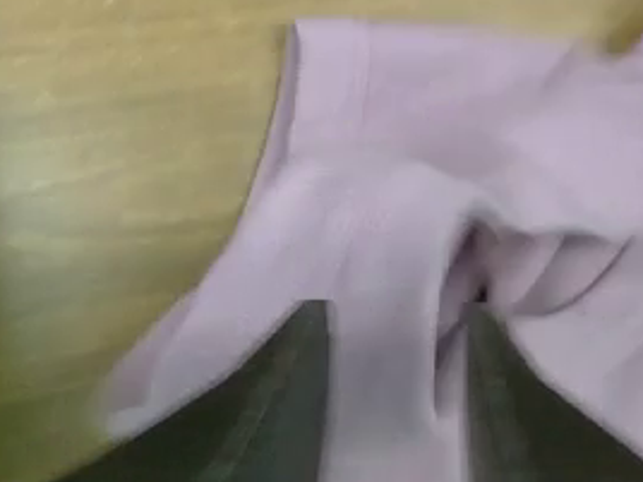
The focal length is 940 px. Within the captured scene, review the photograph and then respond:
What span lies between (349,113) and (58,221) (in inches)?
3.71

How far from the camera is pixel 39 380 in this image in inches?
11.61

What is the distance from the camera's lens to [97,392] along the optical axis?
0.978 feet

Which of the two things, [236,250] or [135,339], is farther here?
[135,339]

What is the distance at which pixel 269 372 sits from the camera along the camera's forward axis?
0.369ft

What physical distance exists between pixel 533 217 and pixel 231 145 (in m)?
0.100

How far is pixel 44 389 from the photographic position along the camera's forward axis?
29.5cm

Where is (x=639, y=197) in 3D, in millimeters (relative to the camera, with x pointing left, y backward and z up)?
(-103, -295, 14)

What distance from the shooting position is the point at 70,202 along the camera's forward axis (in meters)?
0.297

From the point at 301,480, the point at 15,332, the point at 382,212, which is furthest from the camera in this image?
the point at 15,332

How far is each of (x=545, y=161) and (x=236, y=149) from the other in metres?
0.099

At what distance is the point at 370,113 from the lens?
0.295 m

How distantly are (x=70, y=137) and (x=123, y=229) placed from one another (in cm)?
3.2

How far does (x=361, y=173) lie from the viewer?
282 millimetres

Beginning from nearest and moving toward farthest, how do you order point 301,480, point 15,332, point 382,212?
point 301,480 → point 382,212 → point 15,332

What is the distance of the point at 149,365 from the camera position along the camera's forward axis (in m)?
0.291

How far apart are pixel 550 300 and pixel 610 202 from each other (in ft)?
0.121

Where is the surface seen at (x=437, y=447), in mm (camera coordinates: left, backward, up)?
(-35, -278, -61)

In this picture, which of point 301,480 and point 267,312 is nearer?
point 301,480

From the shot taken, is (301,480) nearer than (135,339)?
Yes

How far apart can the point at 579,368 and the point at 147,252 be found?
0.139m

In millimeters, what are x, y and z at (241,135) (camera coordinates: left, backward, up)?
(25, -308, 34)

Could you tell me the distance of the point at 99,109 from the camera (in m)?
0.300
